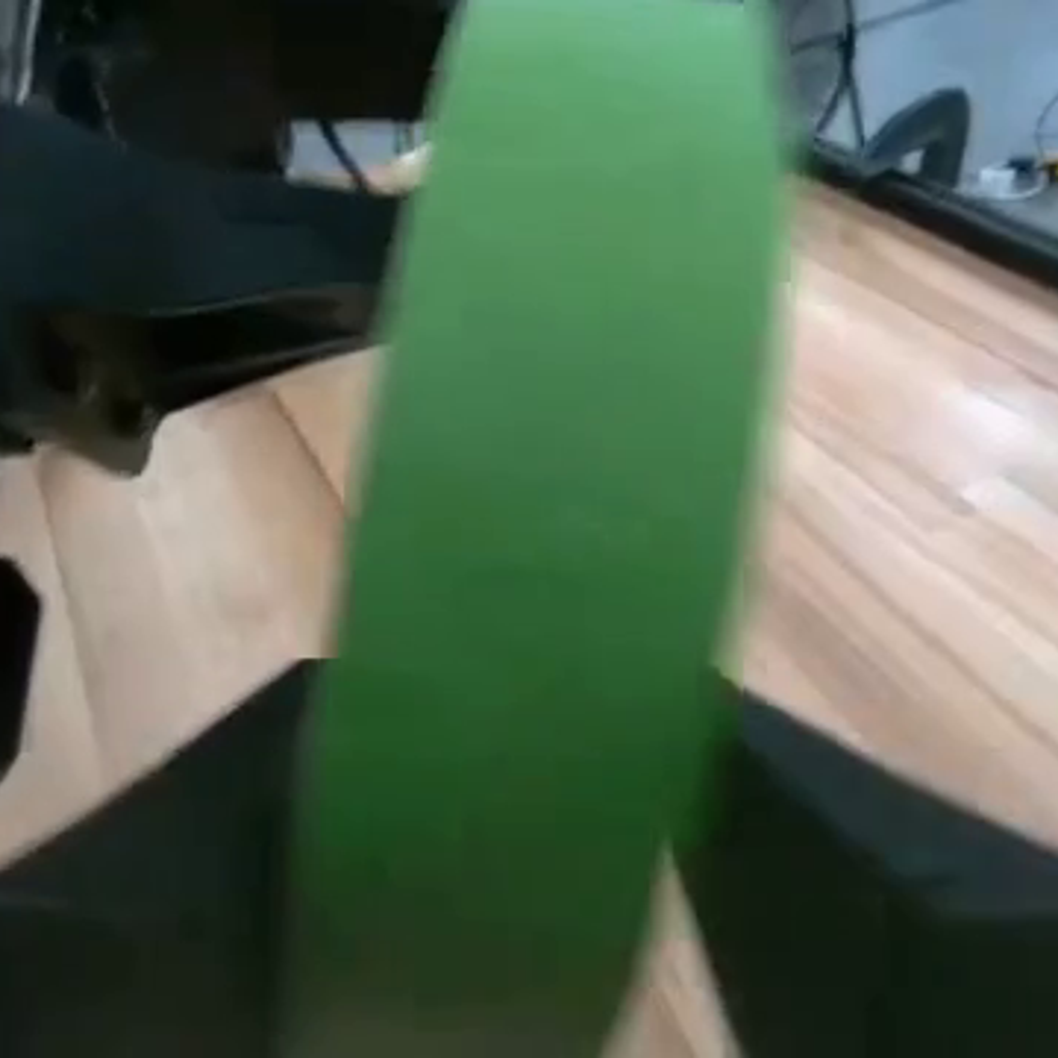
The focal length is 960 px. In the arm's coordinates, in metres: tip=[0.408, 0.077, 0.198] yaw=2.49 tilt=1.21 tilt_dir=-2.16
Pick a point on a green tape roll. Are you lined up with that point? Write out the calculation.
Green tape roll: pixel (515, 721)
Spot straight below the gripper: (499, 698)
Offset right in the image ≈ 0.003 m
Offset up in the image ≈ -0.027 m
Image right, in the arm's axes = (cos(yaw), sin(yaw)) = (cos(2.49), sin(2.49)) = (-0.795, 0.606)
Image up, in the arm's axes = (-sin(yaw), cos(yaw)) = (-0.606, -0.795)
Move = offset right × image right + offset up × image up = 0.003 × (-0.795, 0.606) + (-0.027) × (-0.606, -0.795) = (0.014, 0.023) m
New position = tip + move = (0.408, 0.077) + (0.014, 0.023) = (0.422, 0.100) m
Length of the move = √(0.014² + 0.023²) = 0.027 m
Lined up (within 0.02 m)? 0.027 ≥ 0.02, so no
